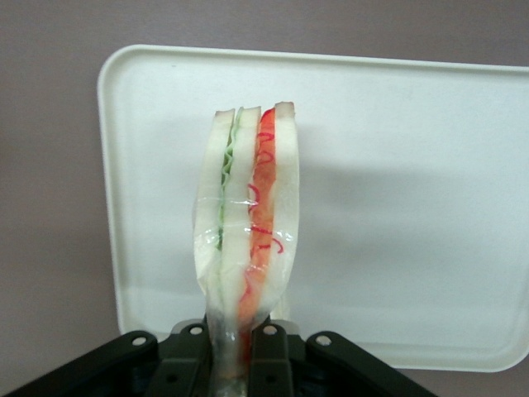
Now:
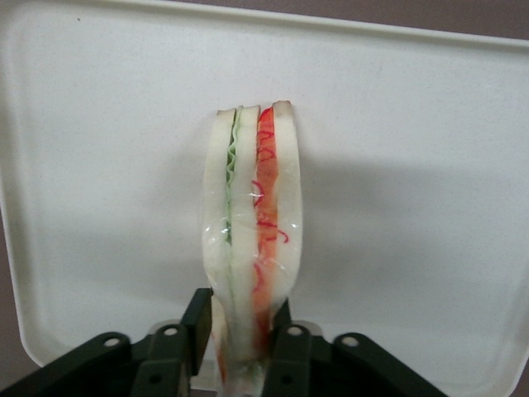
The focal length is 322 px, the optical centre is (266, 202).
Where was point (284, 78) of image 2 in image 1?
[335, 103]
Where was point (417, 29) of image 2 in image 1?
[438, 61]
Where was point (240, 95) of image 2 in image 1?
[299, 118]
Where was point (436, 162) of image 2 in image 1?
[456, 163]
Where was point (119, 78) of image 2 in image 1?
[203, 110]
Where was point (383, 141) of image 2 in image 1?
[413, 149]
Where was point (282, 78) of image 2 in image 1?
[333, 103]
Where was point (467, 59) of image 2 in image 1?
[478, 82]
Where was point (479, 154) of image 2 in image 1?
[491, 155]
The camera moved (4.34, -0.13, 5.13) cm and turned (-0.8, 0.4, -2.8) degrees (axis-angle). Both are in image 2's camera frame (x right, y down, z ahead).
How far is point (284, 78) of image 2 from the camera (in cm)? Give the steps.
In image 1: (335, 103)
Lens distortion: small
Without the rotation = (335, 103) rotated by (0.8, -0.4, 2.8) degrees = (338, 102)
Shift in x = 338 - 284 = 54 px
Pixels from centre = 338 - 266 = 72 px
Depth = (focal length × move right - pixels from centre × move ahead) / shift = (322 × 4.34 - 72 × 5.13) / 54 = (1397.48 - 369.36) / 54 = 1028.12 / 54 = 19.0 cm
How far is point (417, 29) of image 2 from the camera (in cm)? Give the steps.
In image 1: (438, 61)
Lens distortion: small
Without the rotation = (438, 61) rotated by (0.8, -0.4, 2.8) degrees = (443, 65)
Shift in y = 65 - 29 = 36 px
Pixels from centre = 65 - 202 = -137 px
Depth = (focal length × move down - pixels from centre × move ahead) / shift = (322 × (-0.13) - (-137) × 5.13) / 36 = (-41.86 - (-702.81)) / 36 = 660.95 / 36 = 18.4 cm
